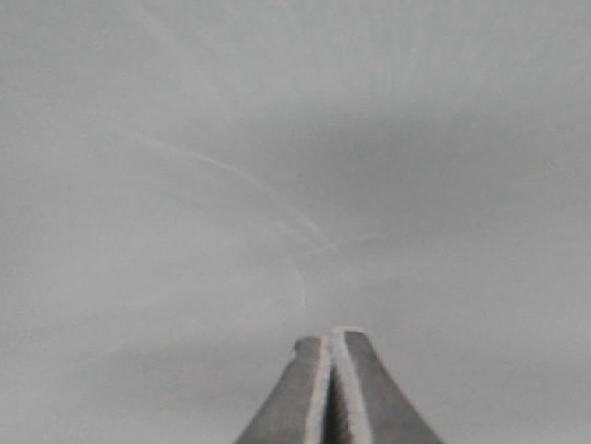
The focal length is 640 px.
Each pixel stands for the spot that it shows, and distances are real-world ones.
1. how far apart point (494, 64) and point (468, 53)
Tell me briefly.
~8 mm
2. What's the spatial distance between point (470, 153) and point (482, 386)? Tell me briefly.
About 68 mm.
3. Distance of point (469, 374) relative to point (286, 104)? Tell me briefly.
Best guess: 93 mm.
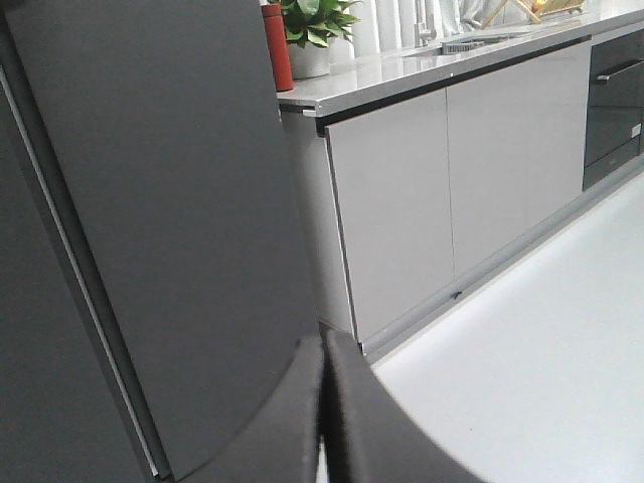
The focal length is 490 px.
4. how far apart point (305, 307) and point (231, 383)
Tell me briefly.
~236 mm
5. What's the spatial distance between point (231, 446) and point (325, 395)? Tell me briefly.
About 23 mm.
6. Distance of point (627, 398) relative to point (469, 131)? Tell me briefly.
Best guess: 857 mm.
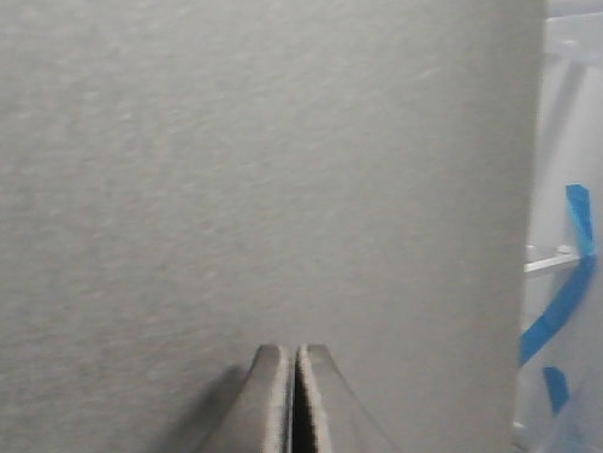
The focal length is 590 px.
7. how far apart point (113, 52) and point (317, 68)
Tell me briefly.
~49 mm
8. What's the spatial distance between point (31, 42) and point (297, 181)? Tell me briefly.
About 63 mm.
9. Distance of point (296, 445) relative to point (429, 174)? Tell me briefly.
Best guess: 95 mm.
